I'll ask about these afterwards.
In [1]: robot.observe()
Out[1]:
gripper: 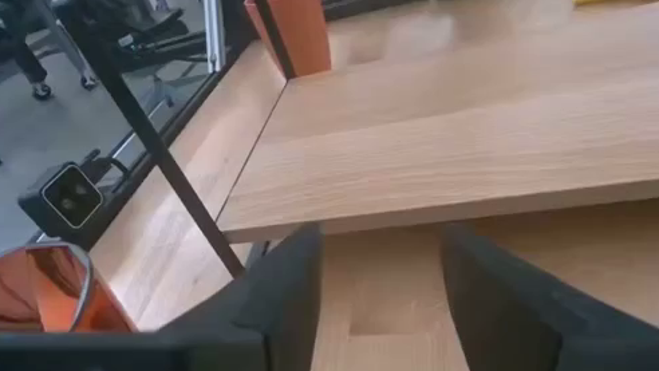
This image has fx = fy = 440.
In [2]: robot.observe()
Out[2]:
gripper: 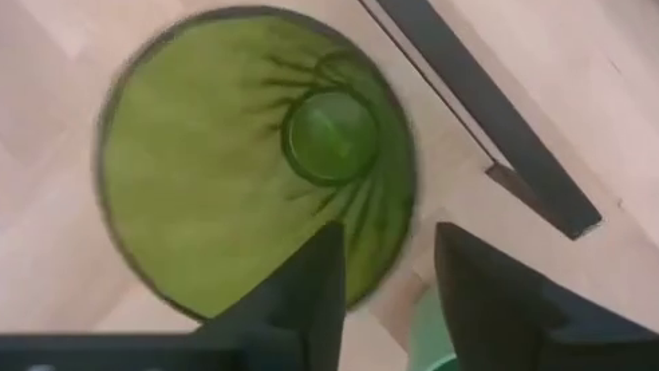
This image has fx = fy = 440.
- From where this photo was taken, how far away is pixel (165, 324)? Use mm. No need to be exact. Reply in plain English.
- 312mm, roughly.
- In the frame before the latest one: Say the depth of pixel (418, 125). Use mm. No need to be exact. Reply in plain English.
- Close to 273mm.
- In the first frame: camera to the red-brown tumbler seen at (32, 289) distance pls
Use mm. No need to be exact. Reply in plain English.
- Looks like 165mm.
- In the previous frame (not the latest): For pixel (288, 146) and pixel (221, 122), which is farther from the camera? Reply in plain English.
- Pixel (221, 122), it's more distant.
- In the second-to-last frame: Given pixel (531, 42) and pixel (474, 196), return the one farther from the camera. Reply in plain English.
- My answer is pixel (531, 42).
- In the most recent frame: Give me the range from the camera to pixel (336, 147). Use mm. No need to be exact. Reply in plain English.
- Close to 262mm.
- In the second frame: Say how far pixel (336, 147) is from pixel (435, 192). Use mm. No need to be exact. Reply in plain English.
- About 67mm apart.
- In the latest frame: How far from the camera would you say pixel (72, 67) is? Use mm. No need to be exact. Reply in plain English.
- 334mm, roughly.
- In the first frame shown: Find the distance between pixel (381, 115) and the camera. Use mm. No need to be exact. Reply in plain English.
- 296mm.
